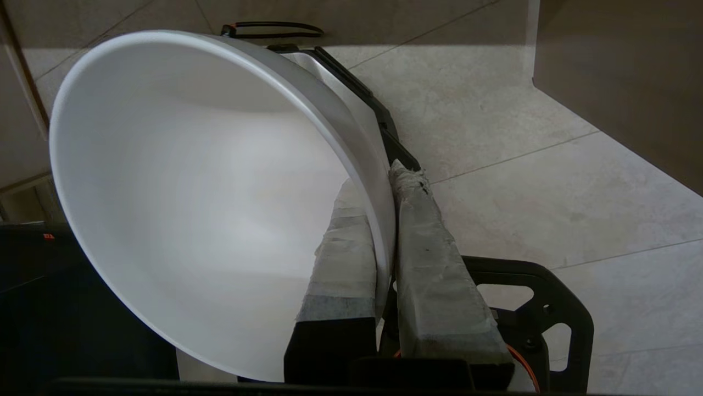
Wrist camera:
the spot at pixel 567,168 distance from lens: 82.6 cm
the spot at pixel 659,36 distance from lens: 30.4 cm
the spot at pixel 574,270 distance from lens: 94.2 cm
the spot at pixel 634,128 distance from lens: 34.4 cm
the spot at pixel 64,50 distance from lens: 95.8 cm
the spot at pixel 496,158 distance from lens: 84.9 cm
